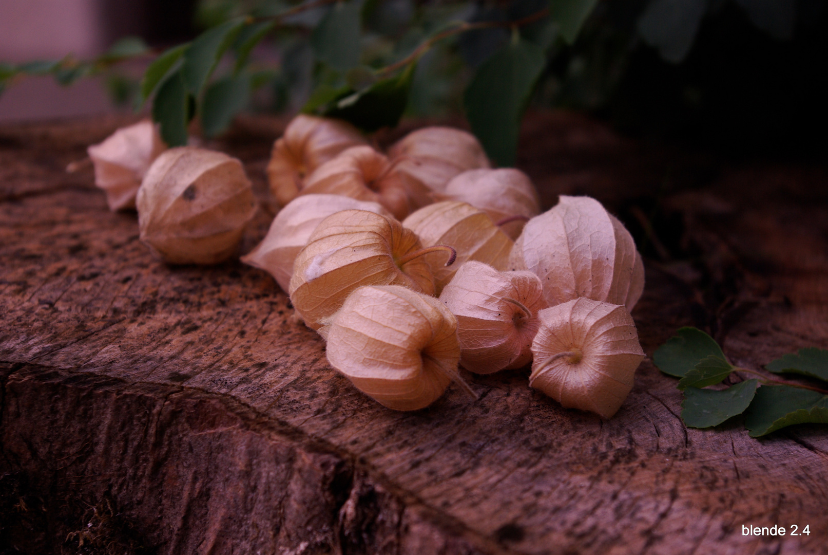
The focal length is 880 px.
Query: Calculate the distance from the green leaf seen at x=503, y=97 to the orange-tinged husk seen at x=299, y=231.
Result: 10.4 centimeters
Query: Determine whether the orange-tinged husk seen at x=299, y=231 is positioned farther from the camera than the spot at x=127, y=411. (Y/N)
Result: Y
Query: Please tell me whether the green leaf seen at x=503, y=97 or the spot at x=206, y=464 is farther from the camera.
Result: The green leaf seen at x=503, y=97
